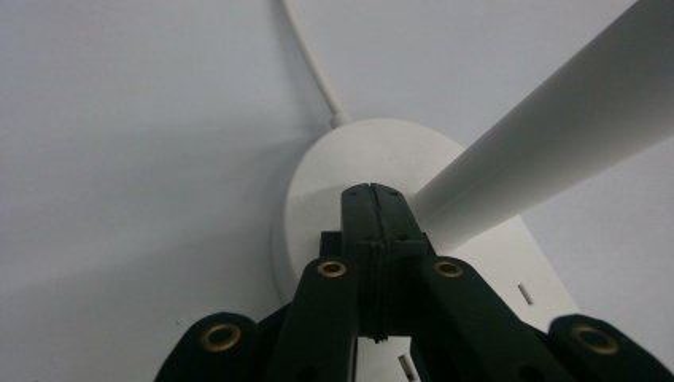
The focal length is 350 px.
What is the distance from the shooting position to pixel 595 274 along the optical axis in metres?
0.18

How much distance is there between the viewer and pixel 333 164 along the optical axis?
4.99 inches

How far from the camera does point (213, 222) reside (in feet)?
0.44

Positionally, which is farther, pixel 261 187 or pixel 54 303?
pixel 261 187

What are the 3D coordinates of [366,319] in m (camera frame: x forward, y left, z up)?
(0.078, -0.007, -0.029)

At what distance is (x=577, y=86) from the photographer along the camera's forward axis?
2.41 inches

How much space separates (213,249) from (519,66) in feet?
0.80

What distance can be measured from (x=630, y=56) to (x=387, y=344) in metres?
0.08

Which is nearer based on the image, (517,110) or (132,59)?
(517,110)

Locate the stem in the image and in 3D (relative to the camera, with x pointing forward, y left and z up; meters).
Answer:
(549,112), at (0.066, -0.042, 0.015)

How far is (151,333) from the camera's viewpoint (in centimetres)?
11.2

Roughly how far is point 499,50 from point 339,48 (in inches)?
5.21

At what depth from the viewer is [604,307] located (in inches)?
6.90

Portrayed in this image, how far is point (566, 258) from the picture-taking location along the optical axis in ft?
0.60

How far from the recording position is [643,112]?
5.6 centimetres

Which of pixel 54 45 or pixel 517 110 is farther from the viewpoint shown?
pixel 54 45

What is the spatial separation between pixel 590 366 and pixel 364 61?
0.18 meters

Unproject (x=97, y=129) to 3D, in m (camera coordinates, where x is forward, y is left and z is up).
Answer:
(0.136, 0.094, 0.024)
